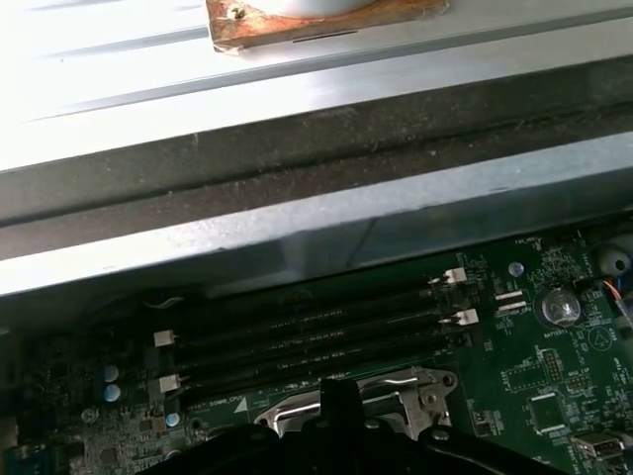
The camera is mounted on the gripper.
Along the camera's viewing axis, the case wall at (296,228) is 0.06m out.
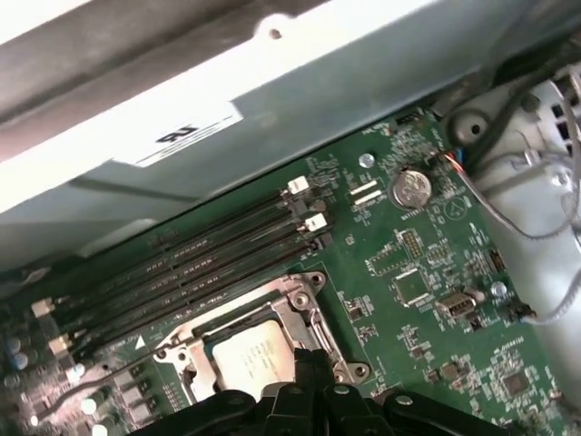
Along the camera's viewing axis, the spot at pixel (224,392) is 0.11m out.
